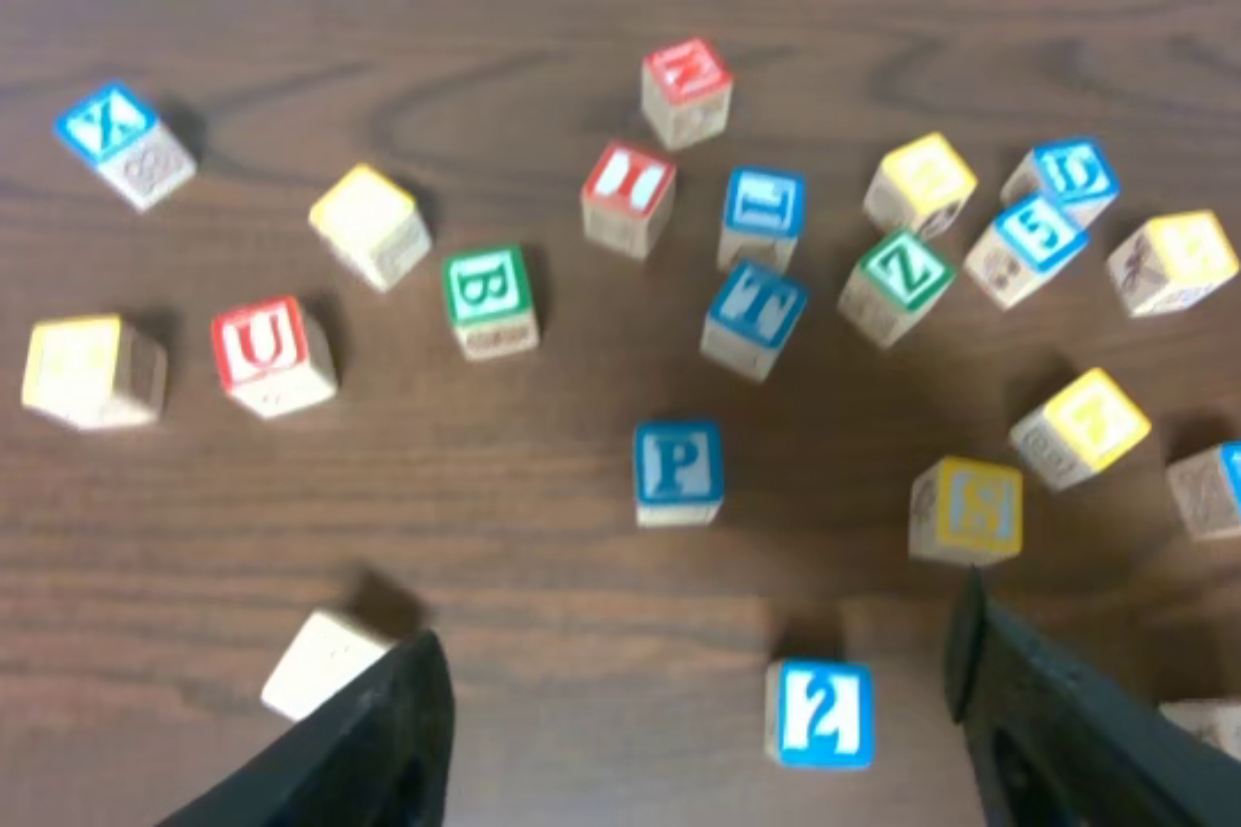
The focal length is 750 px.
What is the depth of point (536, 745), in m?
0.254
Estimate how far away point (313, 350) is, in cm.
27.7
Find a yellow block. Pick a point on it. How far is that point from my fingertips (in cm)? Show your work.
Where the fingertips would meet: at (678, 683), depth ≈ 9.5 cm
Yellow block: at (1092, 414), depth ≈ 27.5 cm
Ahead = object depth - fingertip depth = 27.5 - 9.5 = 18.0 cm
Right of the fingertips ≈ 15.3 cm
Down from the fingertips ≈ -3.3 cm
Straight-line distance = sqrt(ahead^2 + right^2 + down^2) = sqrt(18.0^2 + 15.3^2 + (-3.3)^2) = 23.9 cm
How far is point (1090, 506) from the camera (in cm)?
29.5
